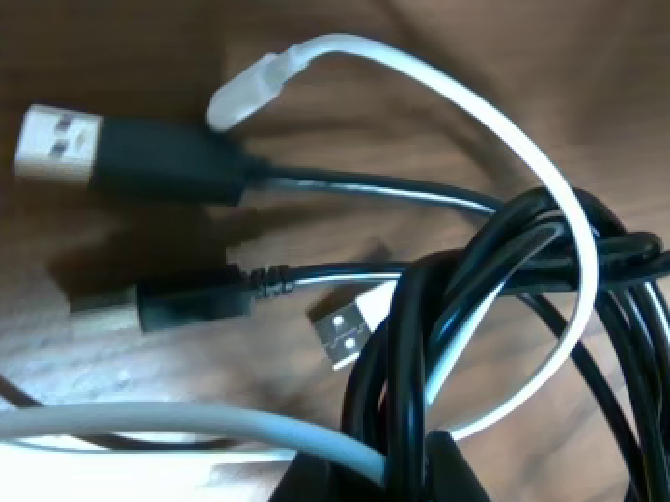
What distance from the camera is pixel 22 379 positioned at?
126 mm

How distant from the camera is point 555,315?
187mm

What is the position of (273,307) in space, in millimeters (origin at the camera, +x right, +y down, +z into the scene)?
(-14, 13, 149)

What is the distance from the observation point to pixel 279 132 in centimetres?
14.2

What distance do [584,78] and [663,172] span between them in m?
0.052

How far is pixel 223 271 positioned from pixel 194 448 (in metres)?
0.041

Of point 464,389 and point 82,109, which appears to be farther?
point 464,389

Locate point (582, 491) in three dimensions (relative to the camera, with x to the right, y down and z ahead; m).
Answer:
(0.088, 0.086, 0.216)

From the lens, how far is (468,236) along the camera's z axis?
6.79 inches

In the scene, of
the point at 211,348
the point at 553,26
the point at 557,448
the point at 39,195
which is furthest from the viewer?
the point at 557,448

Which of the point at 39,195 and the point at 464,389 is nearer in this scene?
the point at 39,195

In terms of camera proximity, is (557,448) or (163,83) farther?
(557,448)

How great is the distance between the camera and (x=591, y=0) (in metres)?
0.180

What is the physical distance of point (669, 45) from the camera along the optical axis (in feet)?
0.654

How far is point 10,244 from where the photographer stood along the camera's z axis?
0.121 m

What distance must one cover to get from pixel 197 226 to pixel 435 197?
0.199ft

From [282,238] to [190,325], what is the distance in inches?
1.11

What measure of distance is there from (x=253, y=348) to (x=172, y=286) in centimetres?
2.5

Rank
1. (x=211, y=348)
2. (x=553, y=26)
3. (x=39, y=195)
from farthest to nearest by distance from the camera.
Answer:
(x=553, y=26) → (x=211, y=348) → (x=39, y=195)

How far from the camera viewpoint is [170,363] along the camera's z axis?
13.9 cm

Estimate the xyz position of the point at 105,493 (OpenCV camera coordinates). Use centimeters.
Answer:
(-4.9, 5.2, 13.8)

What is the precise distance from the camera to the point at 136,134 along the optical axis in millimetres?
127

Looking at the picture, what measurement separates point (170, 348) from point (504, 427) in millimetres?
109
